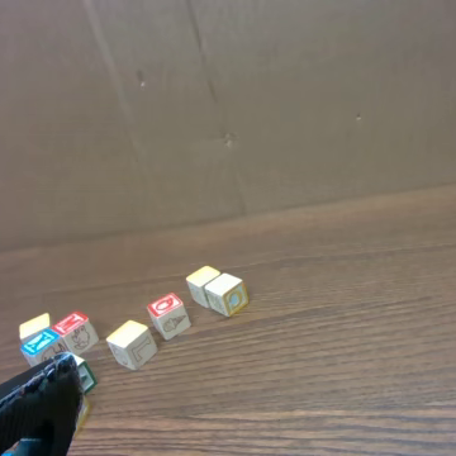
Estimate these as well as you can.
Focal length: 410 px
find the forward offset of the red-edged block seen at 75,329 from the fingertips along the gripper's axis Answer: Close to 26.3 centimeters.
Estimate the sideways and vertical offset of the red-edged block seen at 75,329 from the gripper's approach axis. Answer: Move the gripper 20.7 centimeters to the left and 19.9 centimeters down.
